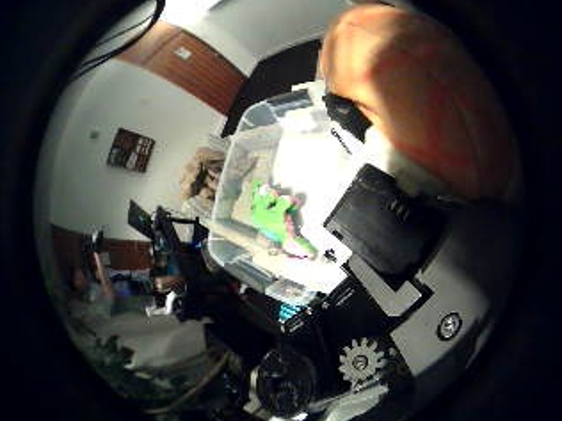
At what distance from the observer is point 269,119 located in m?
0.371

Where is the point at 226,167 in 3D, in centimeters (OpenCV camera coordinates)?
(-14.8, -11.6, 34.0)

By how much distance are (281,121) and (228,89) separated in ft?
9.918

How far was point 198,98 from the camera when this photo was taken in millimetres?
1676

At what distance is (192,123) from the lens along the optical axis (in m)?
1.805

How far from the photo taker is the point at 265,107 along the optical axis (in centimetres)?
32.4

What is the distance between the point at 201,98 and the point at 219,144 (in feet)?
6.509

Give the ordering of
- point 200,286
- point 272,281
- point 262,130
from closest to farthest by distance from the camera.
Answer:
point 272,281 < point 262,130 < point 200,286

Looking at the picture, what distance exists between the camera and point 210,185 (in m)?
0.857

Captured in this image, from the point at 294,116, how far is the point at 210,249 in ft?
1.432

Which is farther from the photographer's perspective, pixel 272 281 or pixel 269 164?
pixel 269 164

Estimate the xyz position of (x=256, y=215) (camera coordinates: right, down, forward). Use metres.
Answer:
(-0.070, 0.016, 0.390)

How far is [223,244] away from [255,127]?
37.3cm

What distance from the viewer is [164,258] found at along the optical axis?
777mm

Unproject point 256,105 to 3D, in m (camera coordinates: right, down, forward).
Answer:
(-0.069, -0.306, 0.322)

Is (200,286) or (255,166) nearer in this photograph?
(255,166)

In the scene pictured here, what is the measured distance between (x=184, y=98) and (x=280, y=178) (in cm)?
266.1

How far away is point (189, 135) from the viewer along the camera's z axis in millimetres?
1836

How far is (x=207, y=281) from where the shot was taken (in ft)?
2.183

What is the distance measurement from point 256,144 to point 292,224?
0.280 m

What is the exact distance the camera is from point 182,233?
6.858 feet

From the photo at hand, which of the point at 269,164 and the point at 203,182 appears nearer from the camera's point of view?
the point at 269,164

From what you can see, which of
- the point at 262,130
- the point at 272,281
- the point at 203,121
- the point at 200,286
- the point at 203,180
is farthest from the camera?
the point at 203,121
